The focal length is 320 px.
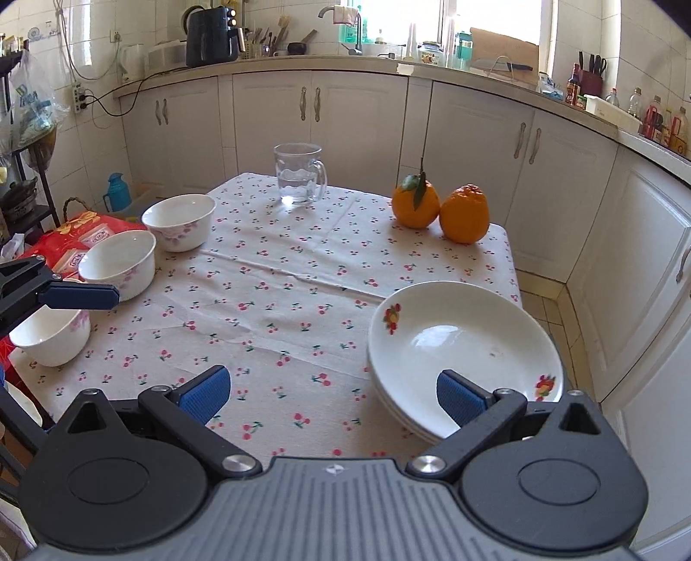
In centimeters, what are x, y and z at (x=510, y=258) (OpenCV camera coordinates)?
(27.9, -6.0, 45.5)

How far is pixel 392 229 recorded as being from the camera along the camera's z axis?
498mm

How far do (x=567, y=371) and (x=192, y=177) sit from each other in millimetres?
1936

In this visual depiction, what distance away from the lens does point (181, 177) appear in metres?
1.540

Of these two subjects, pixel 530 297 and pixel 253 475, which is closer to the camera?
pixel 253 475

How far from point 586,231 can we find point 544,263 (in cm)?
24.2

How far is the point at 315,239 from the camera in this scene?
17.93 inches

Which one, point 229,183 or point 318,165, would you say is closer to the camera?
point 318,165

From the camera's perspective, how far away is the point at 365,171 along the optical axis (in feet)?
4.022

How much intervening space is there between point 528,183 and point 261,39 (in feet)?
4.976

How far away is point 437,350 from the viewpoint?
299mm

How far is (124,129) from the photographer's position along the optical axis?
1.430 m

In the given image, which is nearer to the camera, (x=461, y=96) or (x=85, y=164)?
(x=461, y=96)

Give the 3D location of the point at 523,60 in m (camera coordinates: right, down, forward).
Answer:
(0.878, -1.096, 0.995)

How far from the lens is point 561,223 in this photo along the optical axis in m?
1.034

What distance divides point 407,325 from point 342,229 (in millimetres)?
229

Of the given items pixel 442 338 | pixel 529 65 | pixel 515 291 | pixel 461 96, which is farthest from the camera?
pixel 529 65

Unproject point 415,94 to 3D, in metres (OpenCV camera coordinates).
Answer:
(0.290, -0.724, 0.964)

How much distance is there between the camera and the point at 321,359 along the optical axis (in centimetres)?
29.6

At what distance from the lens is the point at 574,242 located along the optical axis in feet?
3.453

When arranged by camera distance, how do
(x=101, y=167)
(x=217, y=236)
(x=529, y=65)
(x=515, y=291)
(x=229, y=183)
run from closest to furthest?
(x=515, y=291)
(x=217, y=236)
(x=229, y=183)
(x=529, y=65)
(x=101, y=167)

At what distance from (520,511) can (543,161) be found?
50.08 inches

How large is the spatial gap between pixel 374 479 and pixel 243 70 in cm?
144.3
